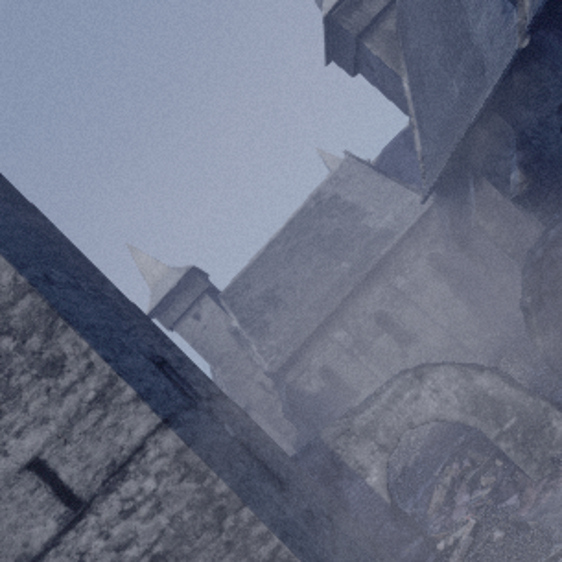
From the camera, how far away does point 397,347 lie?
32807 millimetres

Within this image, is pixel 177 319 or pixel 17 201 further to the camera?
pixel 177 319

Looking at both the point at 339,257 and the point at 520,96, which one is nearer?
the point at 520,96

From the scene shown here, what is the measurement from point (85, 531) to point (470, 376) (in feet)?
34.0

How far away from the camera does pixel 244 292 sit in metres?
37.4

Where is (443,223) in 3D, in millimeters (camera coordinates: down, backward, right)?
(-3107, -33164, 8890)

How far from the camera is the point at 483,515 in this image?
569 inches

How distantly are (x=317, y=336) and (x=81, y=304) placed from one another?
86.3ft

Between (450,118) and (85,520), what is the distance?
1688 cm

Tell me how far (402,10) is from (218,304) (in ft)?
65.2

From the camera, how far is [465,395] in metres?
14.2

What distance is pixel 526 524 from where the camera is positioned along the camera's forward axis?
41.4 feet

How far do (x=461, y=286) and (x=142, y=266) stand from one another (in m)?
20.0

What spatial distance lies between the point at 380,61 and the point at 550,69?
13875mm

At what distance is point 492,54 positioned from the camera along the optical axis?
14.1 m

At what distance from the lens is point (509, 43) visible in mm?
12823

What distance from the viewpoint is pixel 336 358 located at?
3308 centimetres

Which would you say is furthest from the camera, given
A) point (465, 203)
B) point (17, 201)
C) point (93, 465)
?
point (465, 203)

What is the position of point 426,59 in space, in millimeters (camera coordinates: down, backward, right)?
(-7704, -21134, 5040)

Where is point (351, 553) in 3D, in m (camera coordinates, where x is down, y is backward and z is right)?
(3.61, -7.73, 0.91)

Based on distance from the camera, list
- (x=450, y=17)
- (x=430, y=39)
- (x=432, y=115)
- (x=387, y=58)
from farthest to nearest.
1. (x=387, y=58)
2. (x=432, y=115)
3. (x=430, y=39)
4. (x=450, y=17)

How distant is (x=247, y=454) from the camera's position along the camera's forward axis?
7829mm

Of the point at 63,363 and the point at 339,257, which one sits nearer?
the point at 63,363
